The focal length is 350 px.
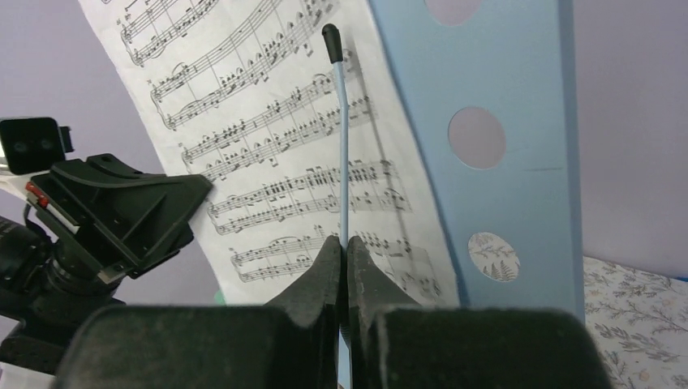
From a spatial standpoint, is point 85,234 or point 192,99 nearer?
point 192,99

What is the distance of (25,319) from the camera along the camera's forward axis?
29.4 centimetres

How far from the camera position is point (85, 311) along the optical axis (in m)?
0.297

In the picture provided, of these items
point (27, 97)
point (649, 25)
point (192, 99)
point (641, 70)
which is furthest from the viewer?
point (27, 97)

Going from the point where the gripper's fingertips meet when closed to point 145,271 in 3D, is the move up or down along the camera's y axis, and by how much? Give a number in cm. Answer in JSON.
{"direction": "down", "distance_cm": 3.6}

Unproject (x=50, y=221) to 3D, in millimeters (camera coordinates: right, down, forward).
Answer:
(-211, 16, 246)

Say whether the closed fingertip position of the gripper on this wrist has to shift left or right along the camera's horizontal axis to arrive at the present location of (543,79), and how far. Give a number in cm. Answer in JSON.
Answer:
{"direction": "right", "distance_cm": 5.3}

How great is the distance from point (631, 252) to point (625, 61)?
1.193ft

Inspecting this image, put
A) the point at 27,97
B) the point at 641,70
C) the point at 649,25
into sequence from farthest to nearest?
the point at 27,97
the point at 641,70
the point at 649,25

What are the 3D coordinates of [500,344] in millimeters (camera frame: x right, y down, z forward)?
(14, 13, 31)

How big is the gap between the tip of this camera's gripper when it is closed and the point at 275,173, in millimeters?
79

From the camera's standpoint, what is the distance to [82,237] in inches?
9.84

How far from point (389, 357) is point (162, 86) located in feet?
0.793

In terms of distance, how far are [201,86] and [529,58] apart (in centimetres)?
18.0

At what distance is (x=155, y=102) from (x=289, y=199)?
0.114 m

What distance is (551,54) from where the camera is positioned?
8.9 cm

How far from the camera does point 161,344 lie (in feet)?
0.103

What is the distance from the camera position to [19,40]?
64.3 centimetres

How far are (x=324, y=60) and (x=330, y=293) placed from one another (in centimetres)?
11.5

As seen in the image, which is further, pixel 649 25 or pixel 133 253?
pixel 649 25

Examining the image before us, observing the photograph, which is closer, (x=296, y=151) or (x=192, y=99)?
(x=296, y=151)

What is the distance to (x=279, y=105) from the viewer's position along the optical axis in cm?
18.3

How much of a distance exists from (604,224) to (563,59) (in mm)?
663

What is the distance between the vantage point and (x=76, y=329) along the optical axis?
1.008 ft

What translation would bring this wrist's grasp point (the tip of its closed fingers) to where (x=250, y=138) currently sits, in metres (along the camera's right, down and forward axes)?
(-0.056, -0.054, 0.057)

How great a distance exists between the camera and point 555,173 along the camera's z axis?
0.333 feet

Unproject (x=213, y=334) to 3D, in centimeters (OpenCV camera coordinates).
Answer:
(-1.2, 1.2, 3.2)
